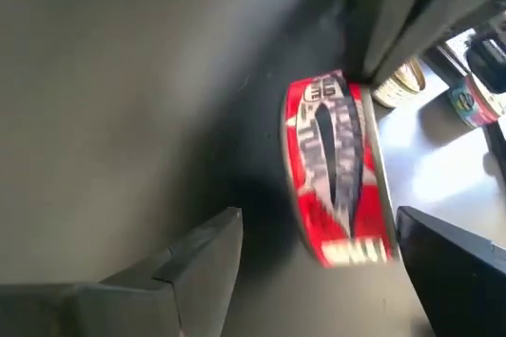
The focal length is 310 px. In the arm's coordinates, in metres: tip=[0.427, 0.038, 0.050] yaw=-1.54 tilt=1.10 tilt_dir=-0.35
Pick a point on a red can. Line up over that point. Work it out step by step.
Red can: at (336, 176)
Spot straight below the gripper: (324, 220)
Offset right in the image ~ -0.008 m (as if seen from straight overhead; perspective puts the point's pixel right of the landing spot)
Offset up in the image ~ 0.008 m
Image right, in the arm's axes = (cos(yaw), sin(yaw)) = (cos(-1.54), sin(-1.54)) = (0.031, -1.000)
Image up, in the arm's axes = (-sin(yaw), cos(yaw)) = (1.000, 0.031)
Move = offset right * image right + offset up * image up = -0.008 * (0.031, -1.000) + 0.008 * (1.000, 0.031) = (0.008, 0.008) m
Goal = tip + move = (0.427, 0.038) + (0.008, 0.008) = (0.435, 0.046) m
Length of the move = sqrt(0.008**2 + 0.008**2) = 0.011 m
Already lined up (within 0.02 m)? 0.011 < 0.02, so yes
